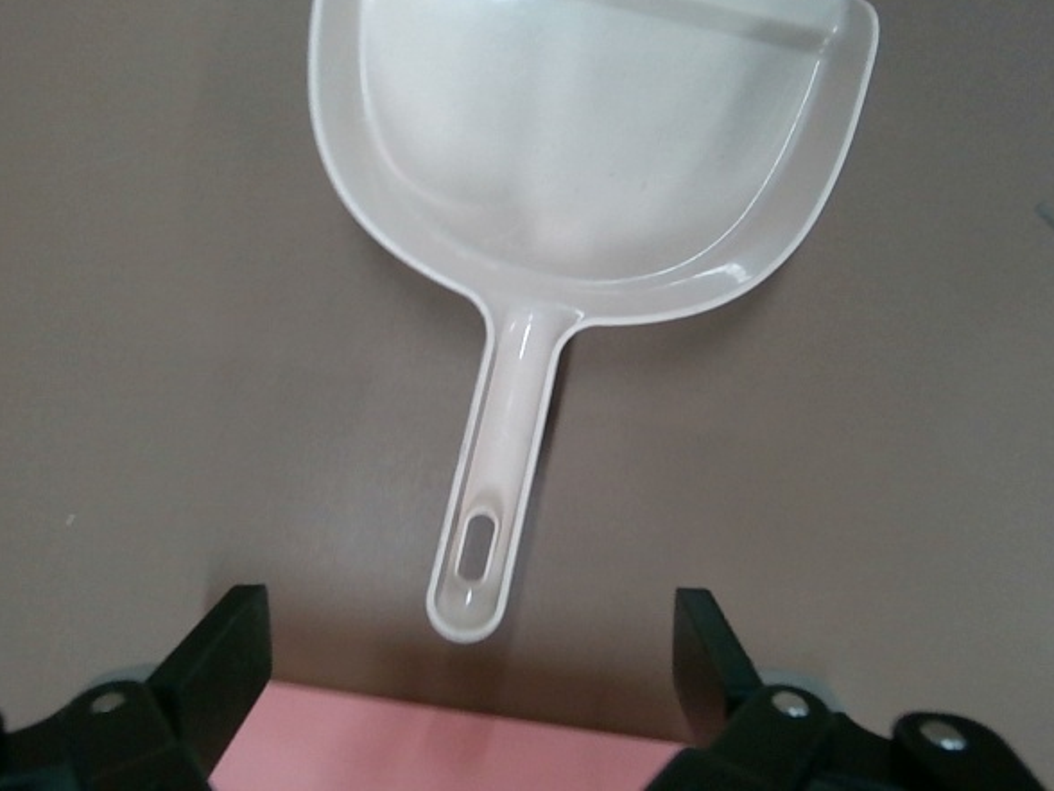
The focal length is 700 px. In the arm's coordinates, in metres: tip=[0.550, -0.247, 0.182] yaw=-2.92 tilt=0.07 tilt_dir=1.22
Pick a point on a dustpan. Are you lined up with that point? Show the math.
Dustpan: at (590, 131)
Where the gripper would land: (499, 485)
Error right in the image ≈ 0.042 m
Error up in the image ≈ 0.145 m
Image right, in the arm's axes = (cos(yaw), sin(yaw)) = (cos(-2.92), sin(-2.92)) = (-0.976, -0.220)
Image up, in the arm's axes = (-sin(yaw), cos(yaw)) = (0.220, -0.976)
Move = error right × image right + error up × image up = 0.042 × (-0.976, -0.220) + 0.145 × (0.220, -0.976) = (-0.009, -0.151) m
Target = tip + move = (0.550, -0.247) + (-0.009, -0.151) = (0.541, -0.398) m
Length of the move = √((-0.009)² + (-0.151)²) = 0.151 m
Lined up (within 0.02 m)? 0.151 ≥ 0.02, so no
